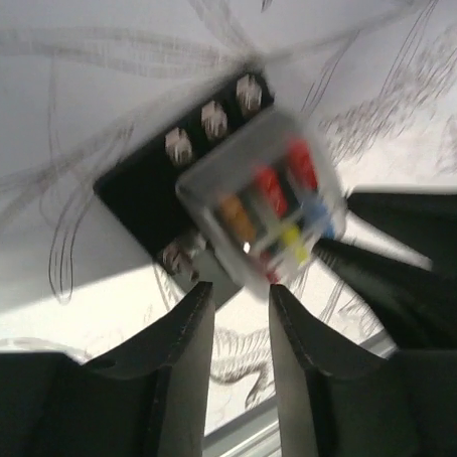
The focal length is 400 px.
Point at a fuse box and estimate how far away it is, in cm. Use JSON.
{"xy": [235, 186], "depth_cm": 12.6}
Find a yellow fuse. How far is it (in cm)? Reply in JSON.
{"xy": [290, 237], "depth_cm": 14.6}
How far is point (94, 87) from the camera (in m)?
0.113
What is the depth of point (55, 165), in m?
0.117
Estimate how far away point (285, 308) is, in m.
0.111
